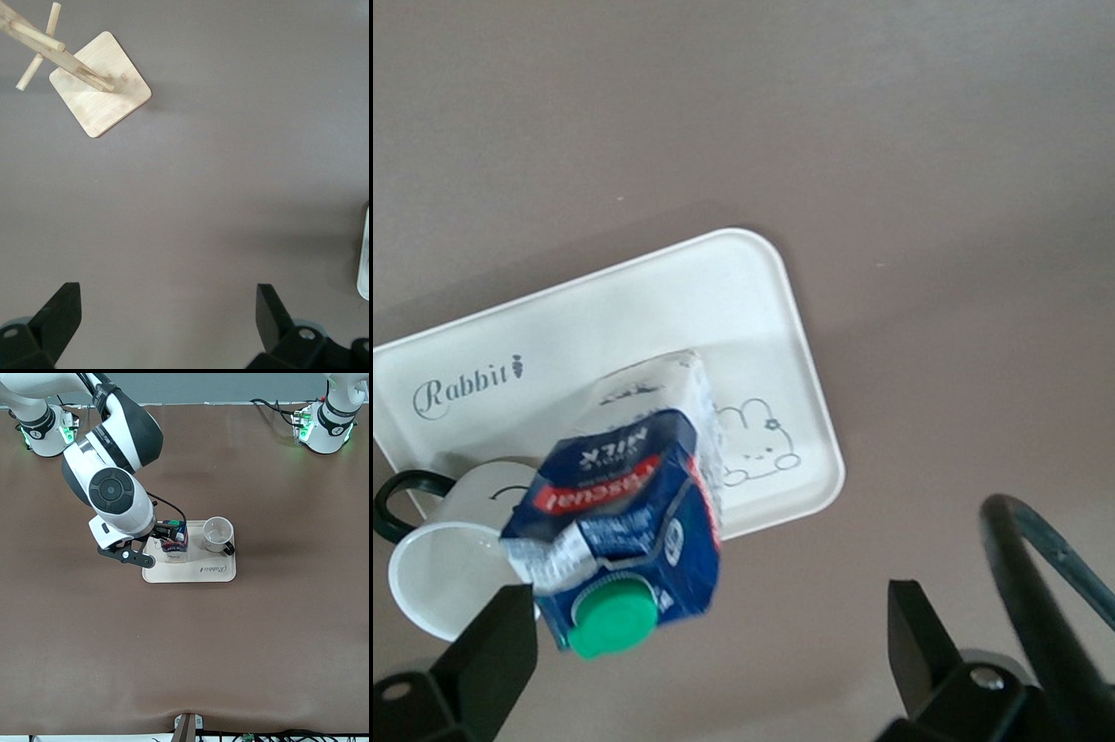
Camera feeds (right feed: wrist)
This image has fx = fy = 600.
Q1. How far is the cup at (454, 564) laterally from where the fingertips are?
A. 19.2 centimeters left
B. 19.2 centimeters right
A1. A

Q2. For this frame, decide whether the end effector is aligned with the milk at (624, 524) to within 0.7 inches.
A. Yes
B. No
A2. B

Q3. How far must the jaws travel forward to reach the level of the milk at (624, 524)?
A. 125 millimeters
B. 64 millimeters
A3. B

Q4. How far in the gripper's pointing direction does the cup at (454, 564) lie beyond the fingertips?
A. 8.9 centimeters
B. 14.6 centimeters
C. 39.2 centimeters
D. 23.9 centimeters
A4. D

